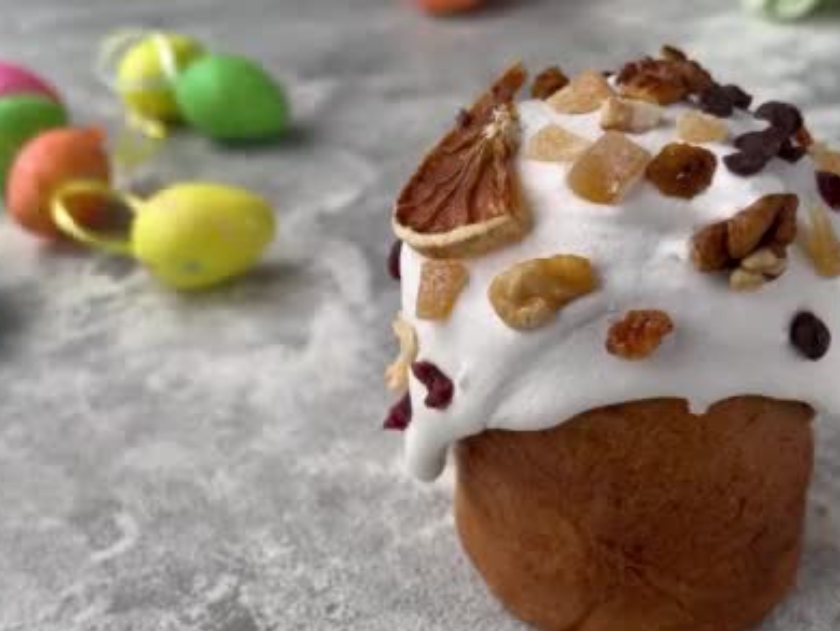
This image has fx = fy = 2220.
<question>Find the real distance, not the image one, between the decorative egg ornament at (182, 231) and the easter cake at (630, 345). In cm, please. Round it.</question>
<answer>About 20 centimetres apart.</answer>
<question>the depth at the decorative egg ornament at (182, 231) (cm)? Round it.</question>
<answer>Somewhere near 58 centimetres.</answer>
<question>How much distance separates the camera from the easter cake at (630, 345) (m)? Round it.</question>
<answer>The depth is 0.42 metres.</answer>
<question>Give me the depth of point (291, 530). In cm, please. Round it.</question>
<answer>The camera is 51 centimetres from point (291, 530).</answer>
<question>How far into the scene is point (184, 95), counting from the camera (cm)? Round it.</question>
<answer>68 centimetres from the camera.</answer>
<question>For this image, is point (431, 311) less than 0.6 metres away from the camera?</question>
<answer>Yes.</answer>
